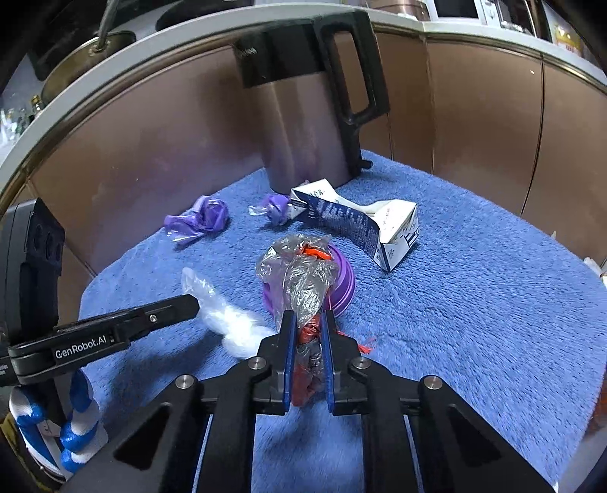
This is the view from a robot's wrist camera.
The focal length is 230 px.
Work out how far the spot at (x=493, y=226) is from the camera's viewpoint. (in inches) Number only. 7.8
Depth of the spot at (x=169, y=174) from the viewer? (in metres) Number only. 0.343
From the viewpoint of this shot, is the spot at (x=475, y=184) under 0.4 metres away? No.
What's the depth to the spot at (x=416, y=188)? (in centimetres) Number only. 27.2
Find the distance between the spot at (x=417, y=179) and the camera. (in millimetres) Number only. 286
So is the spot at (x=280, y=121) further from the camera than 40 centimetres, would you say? No.
